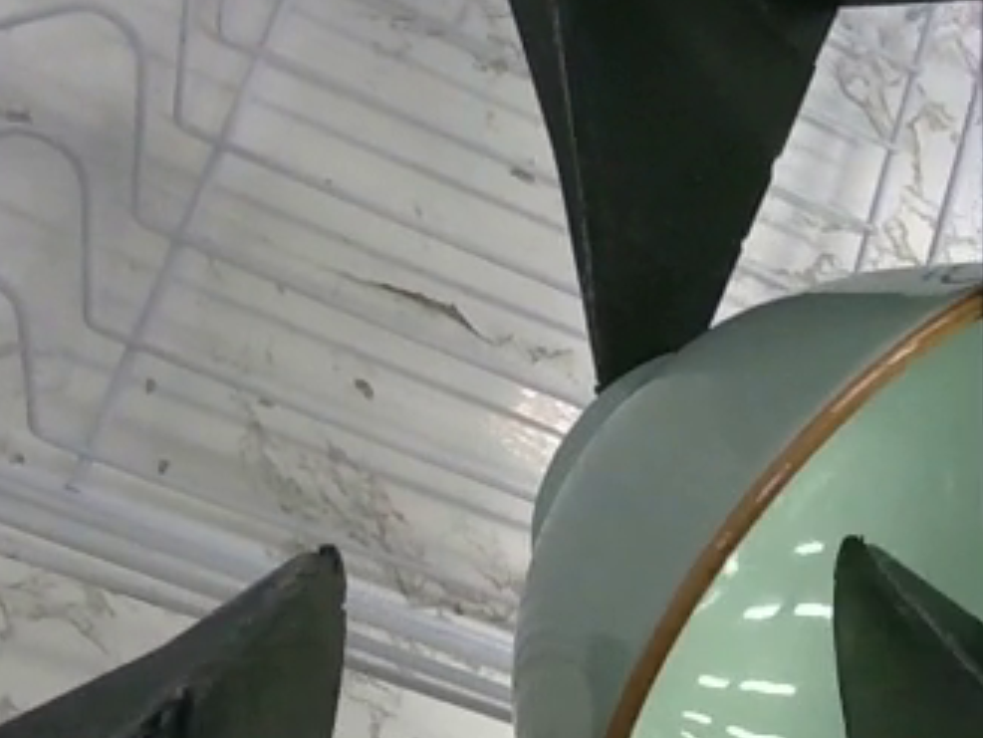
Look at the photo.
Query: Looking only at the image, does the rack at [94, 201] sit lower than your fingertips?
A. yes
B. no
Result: B
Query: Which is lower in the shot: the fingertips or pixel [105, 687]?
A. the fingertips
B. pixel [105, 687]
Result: B
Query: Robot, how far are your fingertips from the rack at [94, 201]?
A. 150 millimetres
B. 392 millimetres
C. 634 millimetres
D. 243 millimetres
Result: D
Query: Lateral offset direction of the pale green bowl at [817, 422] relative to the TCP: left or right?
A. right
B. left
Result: A
